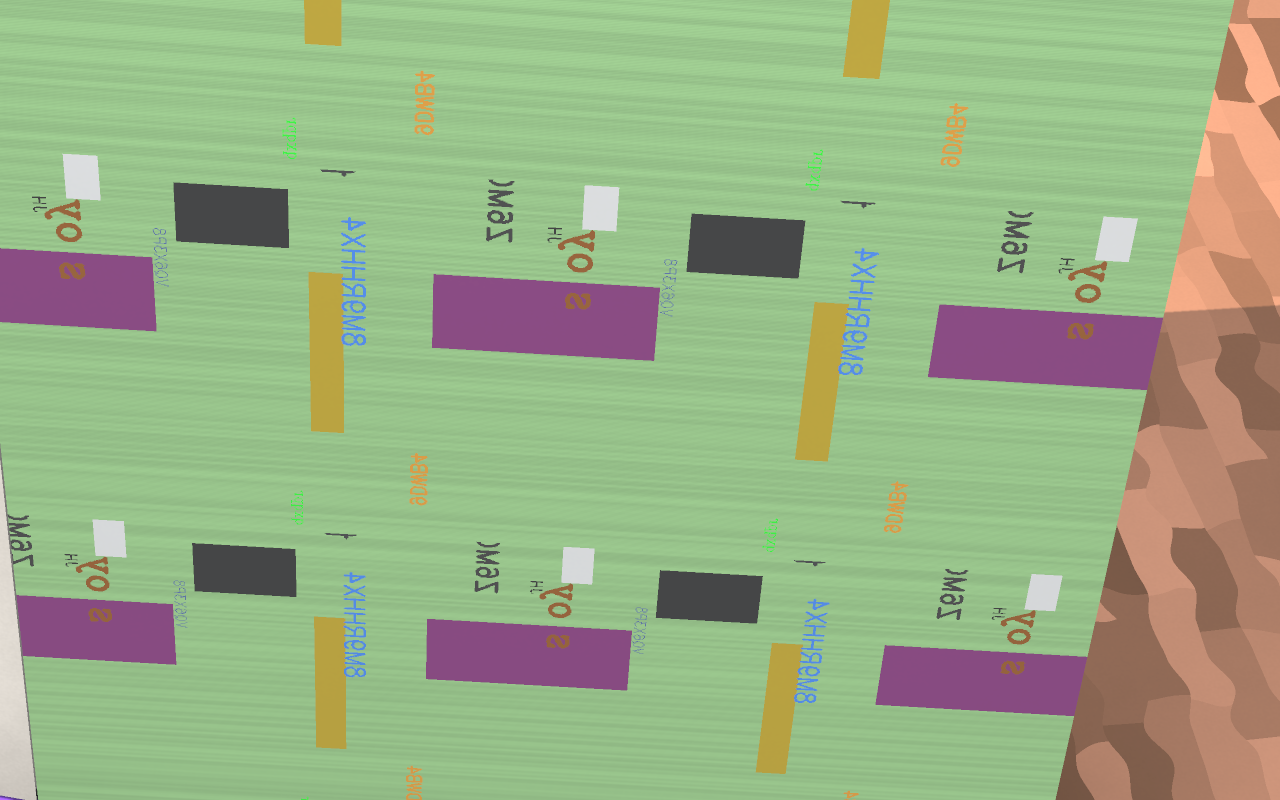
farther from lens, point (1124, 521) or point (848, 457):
Point (1124, 521).
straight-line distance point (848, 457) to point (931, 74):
0.086 m.
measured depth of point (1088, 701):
0.729 m.
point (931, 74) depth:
0.526 m.
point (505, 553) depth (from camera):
0.604 m.
